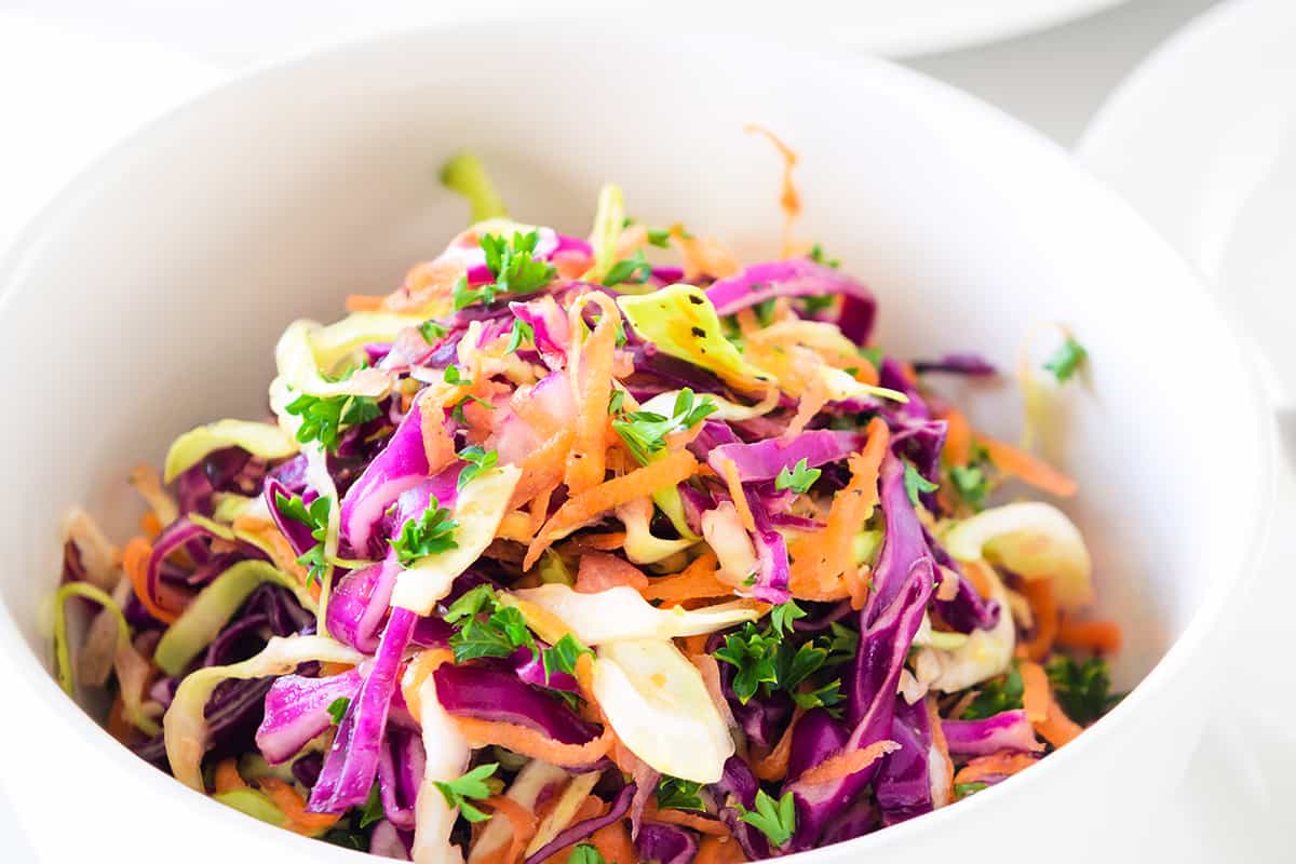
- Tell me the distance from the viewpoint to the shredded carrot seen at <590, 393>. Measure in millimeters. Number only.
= 318
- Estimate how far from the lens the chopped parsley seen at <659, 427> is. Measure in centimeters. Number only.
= 32
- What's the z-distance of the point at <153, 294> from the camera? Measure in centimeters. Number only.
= 39
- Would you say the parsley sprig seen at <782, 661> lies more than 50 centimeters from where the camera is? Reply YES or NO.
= NO
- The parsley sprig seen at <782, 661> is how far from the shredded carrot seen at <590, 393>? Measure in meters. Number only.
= 0.05
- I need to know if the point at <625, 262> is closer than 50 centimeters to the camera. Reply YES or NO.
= YES
